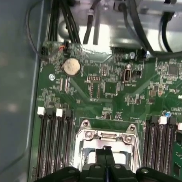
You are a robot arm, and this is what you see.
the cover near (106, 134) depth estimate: 181 mm.
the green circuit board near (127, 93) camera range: 188 mm.
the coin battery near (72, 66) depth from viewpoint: 185 mm.
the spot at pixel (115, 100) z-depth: 188 mm.
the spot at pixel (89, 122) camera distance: 186 mm.
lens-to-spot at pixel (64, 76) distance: 191 mm.
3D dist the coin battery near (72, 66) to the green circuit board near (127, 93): 74 mm.
